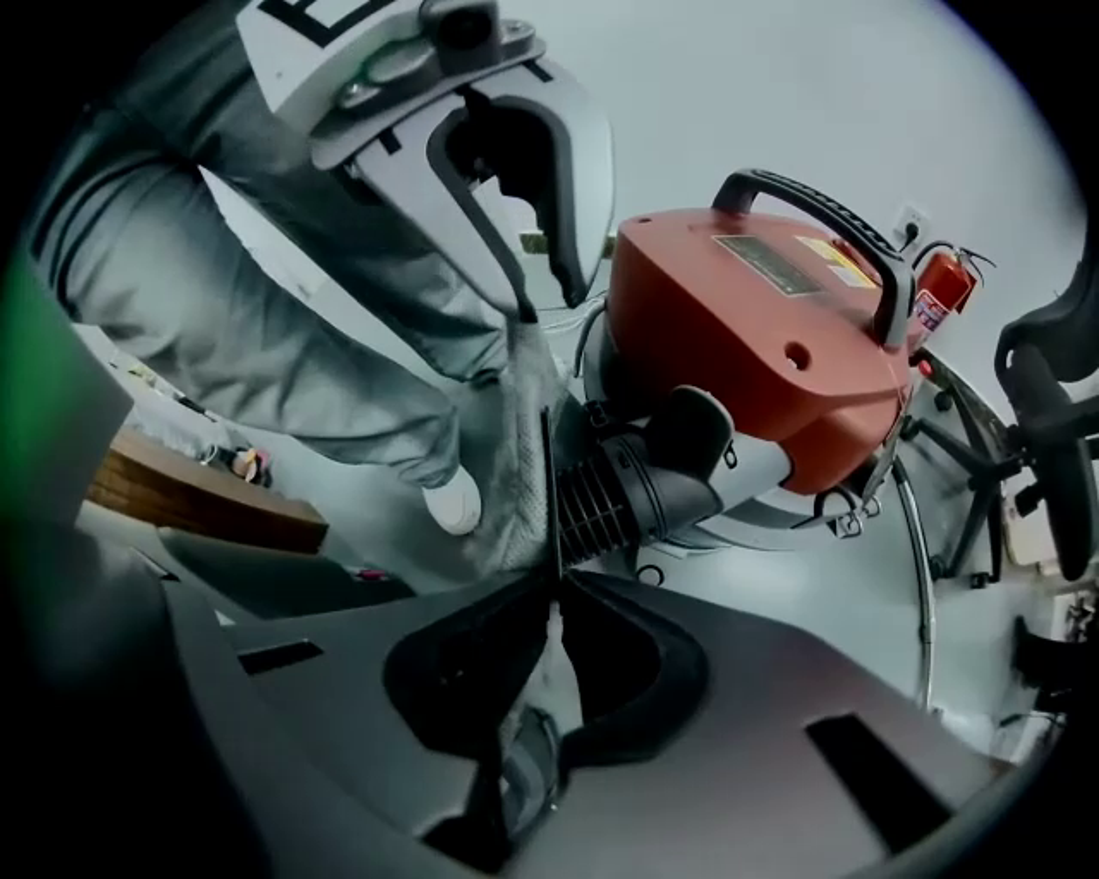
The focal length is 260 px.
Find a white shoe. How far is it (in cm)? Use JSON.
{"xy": [455, 500], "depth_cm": 52.9}
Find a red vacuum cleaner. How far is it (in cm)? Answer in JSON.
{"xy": [754, 328], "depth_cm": 8.3}
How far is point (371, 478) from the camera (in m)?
0.631
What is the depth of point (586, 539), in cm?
11.6
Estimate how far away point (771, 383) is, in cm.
8.0
